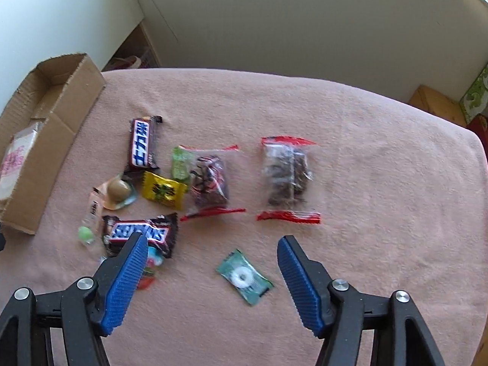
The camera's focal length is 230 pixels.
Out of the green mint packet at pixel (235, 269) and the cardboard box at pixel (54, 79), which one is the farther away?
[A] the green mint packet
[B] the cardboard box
[B] the cardboard box

